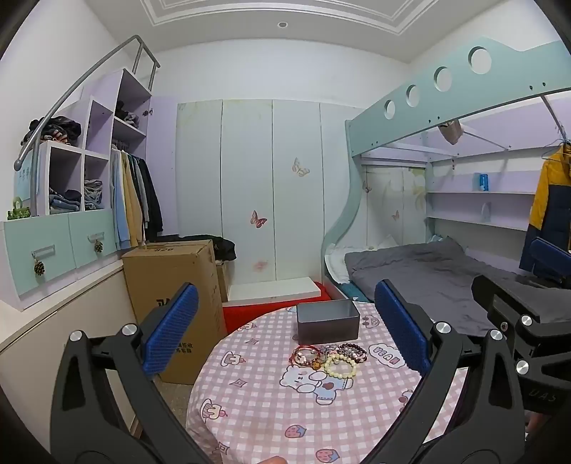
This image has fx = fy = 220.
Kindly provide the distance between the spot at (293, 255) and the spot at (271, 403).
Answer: 146 centimeters
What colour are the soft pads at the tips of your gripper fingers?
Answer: The pads on your gripper fingertips are blue.
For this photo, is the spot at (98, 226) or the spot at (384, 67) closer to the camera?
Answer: the spot at (98, 226)
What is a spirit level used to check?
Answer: A spirit level is used to check whether a surface is perfectly horizontal or vertical.
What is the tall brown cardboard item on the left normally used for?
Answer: Packing and storing things
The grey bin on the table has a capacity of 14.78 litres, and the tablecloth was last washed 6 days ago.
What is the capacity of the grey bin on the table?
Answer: The grey bin has a capacity of 14.78 litres.
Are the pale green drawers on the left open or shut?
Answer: Shut
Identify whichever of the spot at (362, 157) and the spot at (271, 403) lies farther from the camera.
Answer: the spot at (362, 157)
